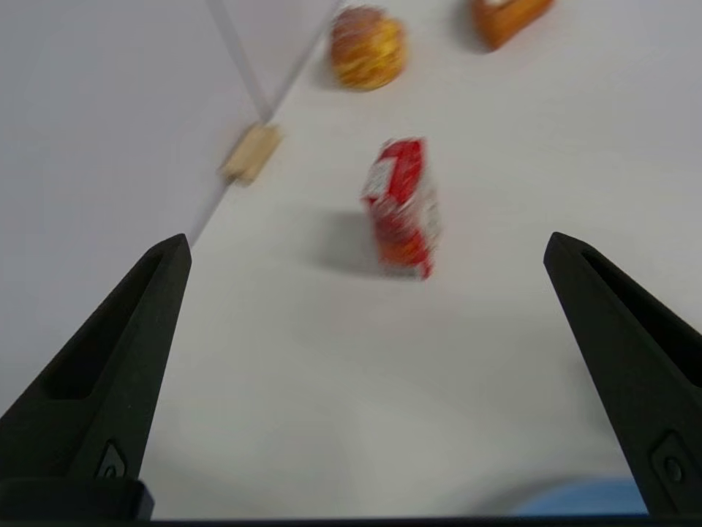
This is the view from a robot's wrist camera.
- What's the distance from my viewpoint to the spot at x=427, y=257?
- 0.325 m
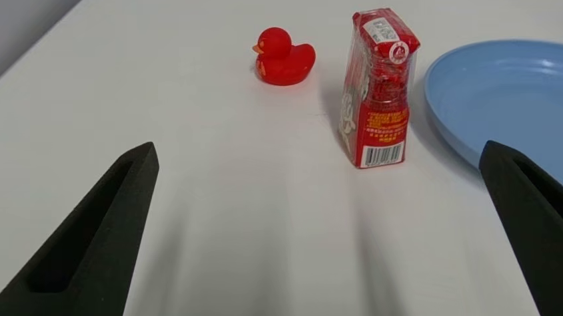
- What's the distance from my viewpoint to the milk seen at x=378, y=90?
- 0.247 m
